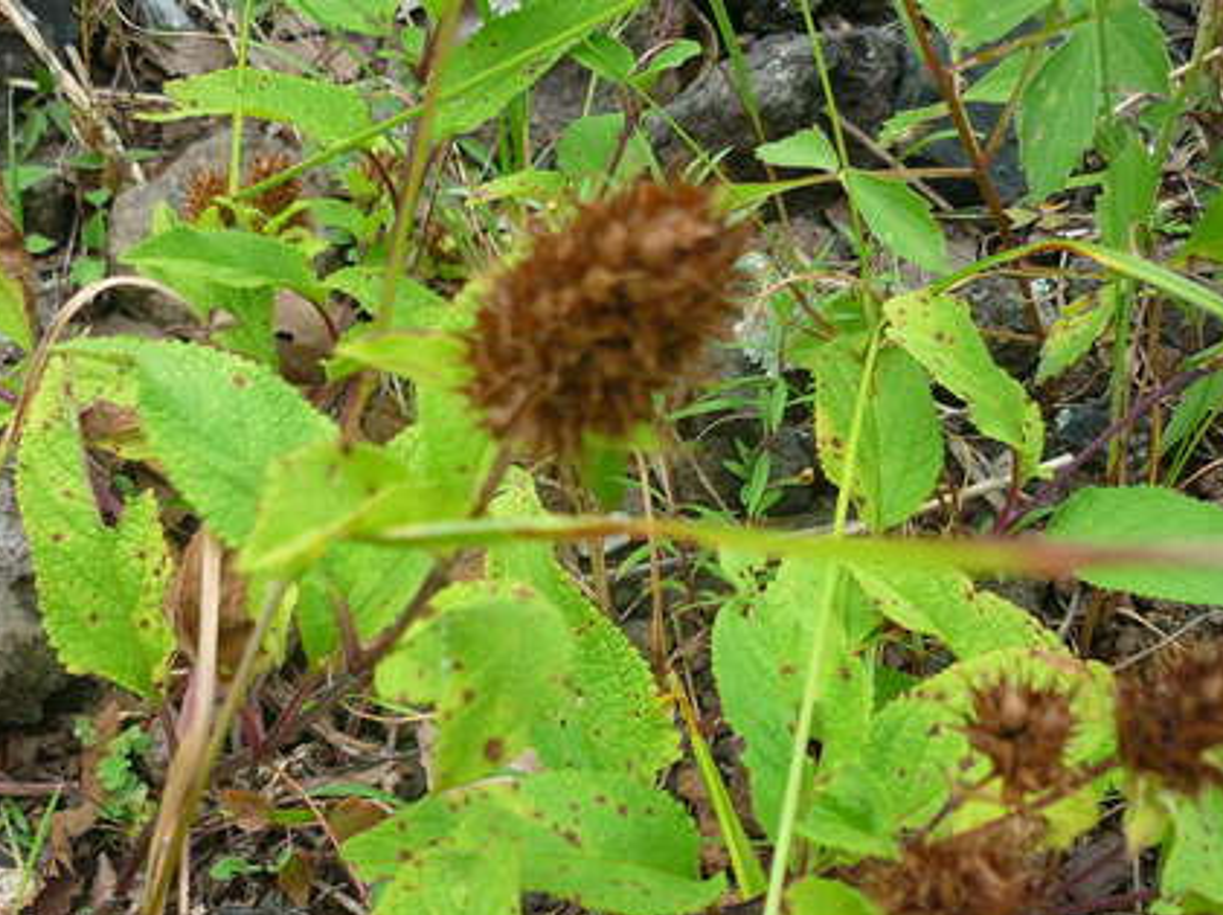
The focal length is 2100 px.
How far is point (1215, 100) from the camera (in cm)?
54.7
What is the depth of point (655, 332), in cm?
30.5
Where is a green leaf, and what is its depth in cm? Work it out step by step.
Location: (559, 840)
Endpoints: (347, 843), (721, 878)
Size in pixels = sqrt((721 - 347)^2 + (878 - 843)^2) = 376 px
Physical size ≈ 6.8 cm
Depth = focal length * physical size / size in pixels = 2100 * 6.8 / 376 = 38.0 cm
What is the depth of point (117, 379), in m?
0.49
